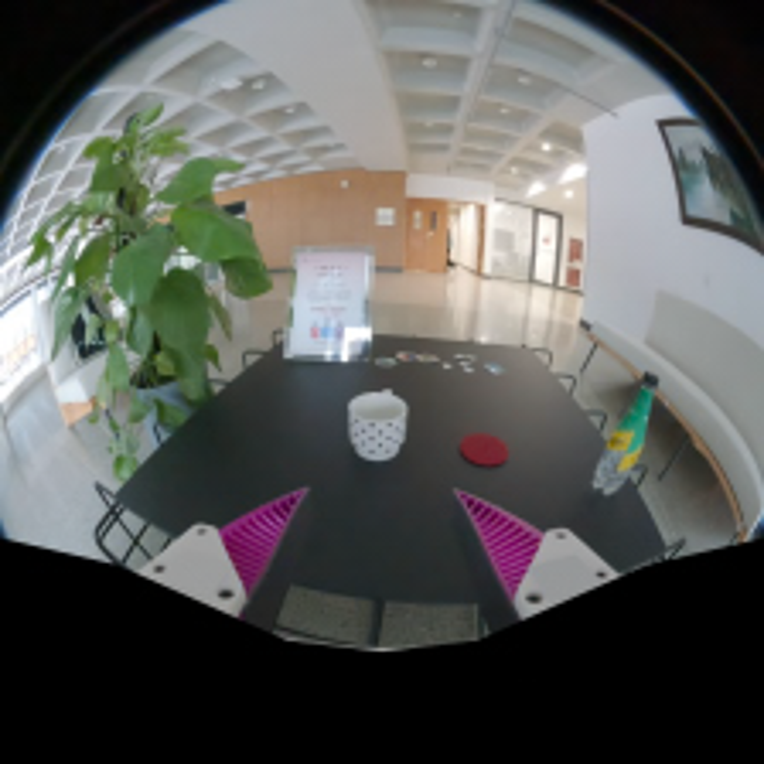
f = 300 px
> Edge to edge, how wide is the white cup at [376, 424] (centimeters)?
Somewhere near 8.7 cm.
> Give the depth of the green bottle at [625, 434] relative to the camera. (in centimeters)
Looks like 32.3 cm.
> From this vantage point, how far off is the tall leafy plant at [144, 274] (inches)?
Around 14.7 in.
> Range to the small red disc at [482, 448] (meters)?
0.489 m, roughly.
